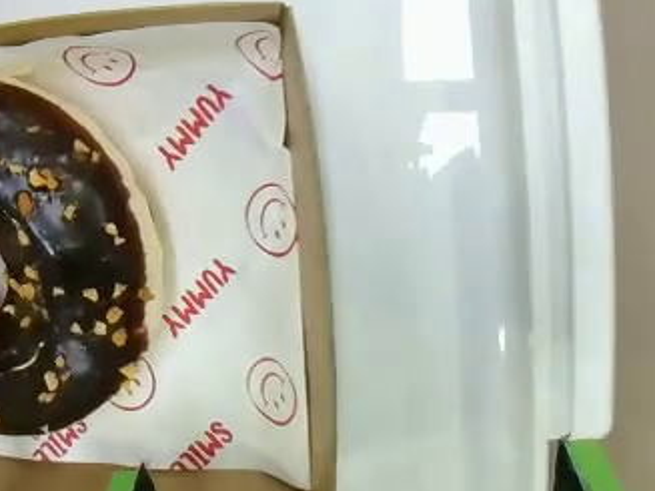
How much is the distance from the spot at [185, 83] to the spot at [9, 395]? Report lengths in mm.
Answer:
89mm.
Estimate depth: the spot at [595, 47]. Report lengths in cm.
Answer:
14.7cm.
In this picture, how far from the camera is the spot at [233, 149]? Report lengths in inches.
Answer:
7.1in.
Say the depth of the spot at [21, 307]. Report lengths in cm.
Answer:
15.7cm.
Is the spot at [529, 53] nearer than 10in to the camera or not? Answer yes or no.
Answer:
Yes.
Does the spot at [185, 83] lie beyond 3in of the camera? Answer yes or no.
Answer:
Yes.
